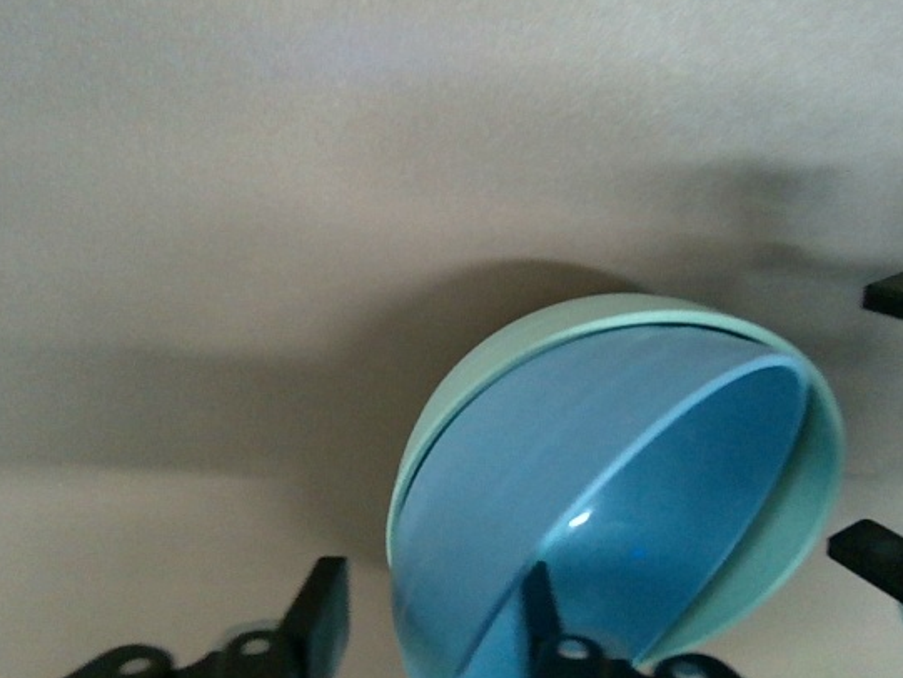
**Which gripper-frame move puts the fingers right at the green bowl @ (793, 525)?**
11.4 centimeters to the right, 1.0 centimeters up, 4.3 centimeters forward

**left or right of the jaws: the blue bowl @ (633, 531)**
Right

**Going 13 centimeters along the direction the fingers point: short of the blue bowl @ (633, 531) still? Reply YES or NO.**
NO

